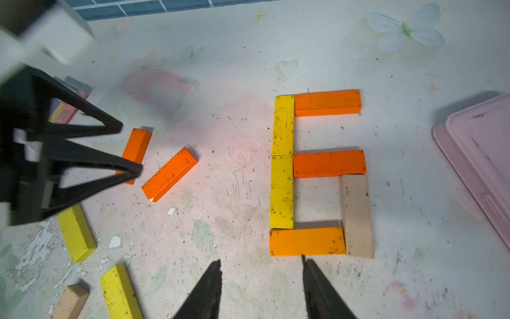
Does the TCP fall short of the assembled blocks after 0.33 m along its heading?
Answer: No
The assembled blocks, relative to the gripper: left side or right side?
Answer: Right
On which side, left or right, of the fingers is the bottom orange block?
Answer: Right
Tell me the along-axis distance from the gripper's tips to the bottom orange block. No need to be exact.
Answer: 0.09 m
